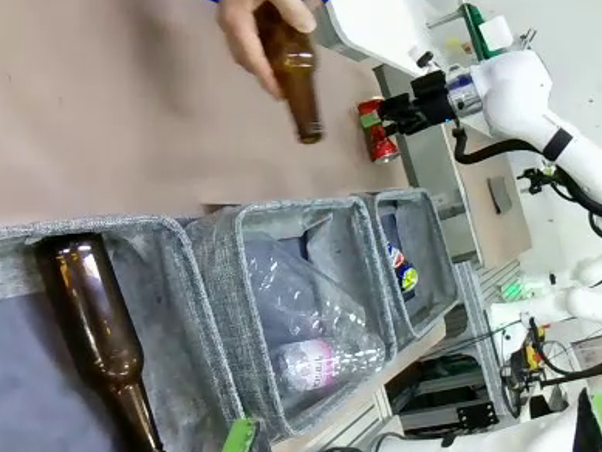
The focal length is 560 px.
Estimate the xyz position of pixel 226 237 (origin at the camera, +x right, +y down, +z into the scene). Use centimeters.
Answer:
(-6.5, 1.0, 49.0)

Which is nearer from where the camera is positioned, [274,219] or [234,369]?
[234,369]

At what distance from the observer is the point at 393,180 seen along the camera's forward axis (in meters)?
1.121

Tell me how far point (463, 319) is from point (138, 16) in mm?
1753

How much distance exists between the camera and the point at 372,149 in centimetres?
103.6

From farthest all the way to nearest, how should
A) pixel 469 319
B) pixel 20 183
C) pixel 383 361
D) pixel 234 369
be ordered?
pixel 469 319 > pixel 383 361 > pixel 234 369 > pixel 20 183

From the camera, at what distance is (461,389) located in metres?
2.443

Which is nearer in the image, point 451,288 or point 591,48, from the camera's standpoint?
point 451,288

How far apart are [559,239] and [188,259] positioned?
123.51 inches

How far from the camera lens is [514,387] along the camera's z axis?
1.939 metres

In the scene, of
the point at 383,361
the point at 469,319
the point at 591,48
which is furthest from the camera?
the point at 591,48

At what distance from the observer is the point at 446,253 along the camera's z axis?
1024mm

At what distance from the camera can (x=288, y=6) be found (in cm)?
50.8

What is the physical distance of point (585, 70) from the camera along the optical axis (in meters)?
2.988

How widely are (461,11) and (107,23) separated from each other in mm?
1734

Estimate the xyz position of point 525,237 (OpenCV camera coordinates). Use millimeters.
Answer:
(1123, 46, 2661)

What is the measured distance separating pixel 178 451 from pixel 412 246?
685 mm

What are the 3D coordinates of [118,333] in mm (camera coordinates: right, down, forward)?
(-142, 81, 413)

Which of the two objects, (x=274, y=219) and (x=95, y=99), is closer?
(x=95, y=99)

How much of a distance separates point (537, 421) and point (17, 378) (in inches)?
33.04

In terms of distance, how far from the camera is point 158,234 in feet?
1.505

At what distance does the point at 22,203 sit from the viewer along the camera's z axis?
424mm

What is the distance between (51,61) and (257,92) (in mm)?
341
